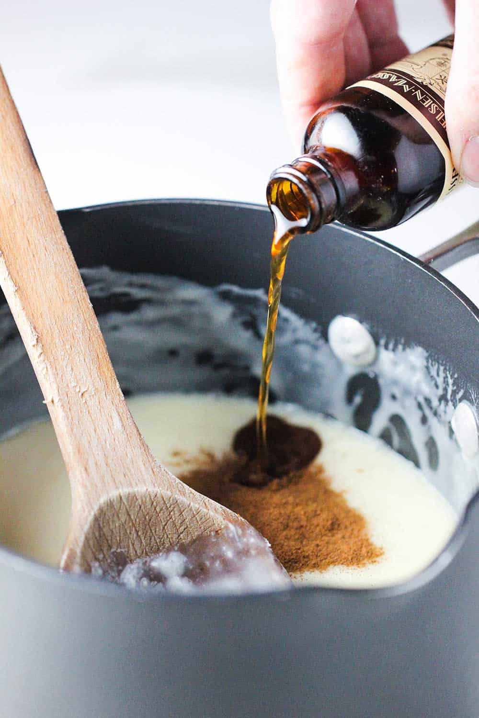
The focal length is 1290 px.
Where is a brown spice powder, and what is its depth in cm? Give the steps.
Pixel: (290, 514)
Edge pixels: (195, 468), (378, 557)
Apparent span = √((378 − 195)² + (557 − 468)²) = 203 px
Real span ≈ 7.5 cm
Depth = focal length × real span ÷ apparent span = 1290 × 7.5 ÷ 203 = 47.7 cm
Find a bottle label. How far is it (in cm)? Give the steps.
Pixel: (422, 95)
Edge pixels: (408, 55), (454, 187)
Apparent span = √((454 − 408)² + (187 − 55)²) = 140 px
Real span ≈ 4.6 cm
Depth = focal length × real span ÷ apparent span = 1290 × 4.6 ÷ 140 = 42.4 cm
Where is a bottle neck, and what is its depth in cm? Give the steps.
Pixel: (303, 194)
Edge pixels: (283, 165), (326, 223)
Apparent span = √((326 − 283)² + (223 − 165)²) = 72 px
Real span ≈ 2.3 cm
Depth = focal length × real span ÷ apparent span = 1290 × 2.3 ÷ 72 = 41.2 cm
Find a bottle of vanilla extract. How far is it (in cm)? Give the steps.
Pixel: (373, 150)
Edge pixels: (277, 230), (452, 45)
Apparent span = √((452 − 277)² + (230 − 45)²) = 255 px
Real span ≈ 8.3 cm
Depth = focal length × real span ÷ apparent span = 1290 × 8.3 ÷ 255 = 42.0 cm
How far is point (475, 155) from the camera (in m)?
0.412
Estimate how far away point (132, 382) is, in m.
0.545
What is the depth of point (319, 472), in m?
0.502
